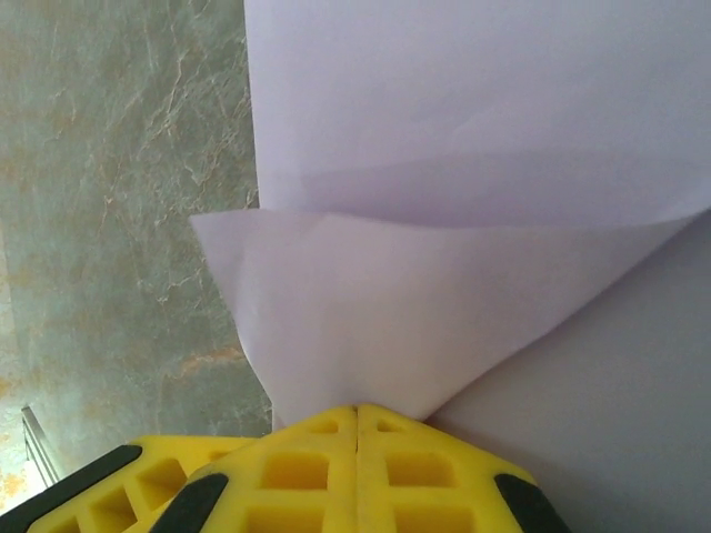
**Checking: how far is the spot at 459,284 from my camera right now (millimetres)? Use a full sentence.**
From the lens, the spot at 459,284 is about 77 millimetres away.

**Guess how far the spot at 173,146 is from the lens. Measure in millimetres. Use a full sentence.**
In camera coordinates, the spot at 173,146 has a depth of 153 millimetres.

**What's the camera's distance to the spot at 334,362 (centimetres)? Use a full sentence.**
Relative to the camera, the spot at 334,362 sits at a depth of 10.2 centimetres.

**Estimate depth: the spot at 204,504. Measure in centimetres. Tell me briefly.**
The depth of the spot at 204,504 is 5.8 centimetres.

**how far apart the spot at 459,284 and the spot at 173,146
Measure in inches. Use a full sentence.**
The segment joining the spot at 459,284 and the spot at 173,146 has a length of 4.8 inches.

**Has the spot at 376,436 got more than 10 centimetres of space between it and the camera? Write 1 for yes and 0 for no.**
0

